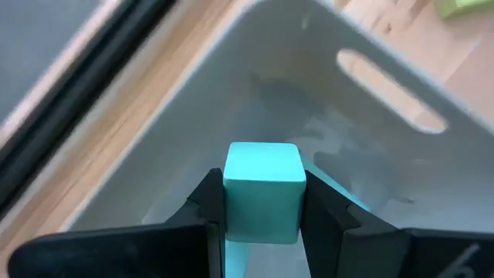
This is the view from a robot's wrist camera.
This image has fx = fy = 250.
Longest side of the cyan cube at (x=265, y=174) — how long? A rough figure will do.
I make the cyan cube at (x=265, y=174) about 4 centimetres.
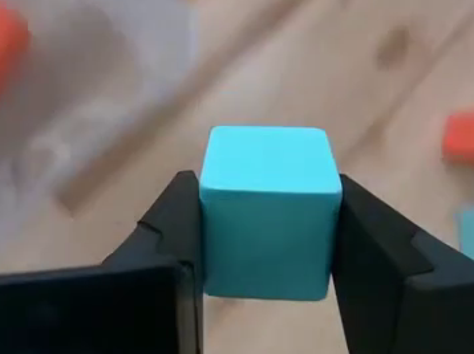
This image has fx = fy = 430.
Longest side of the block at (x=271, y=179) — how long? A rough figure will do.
I make the block at (x=271, y=179) about 4 centimetres.
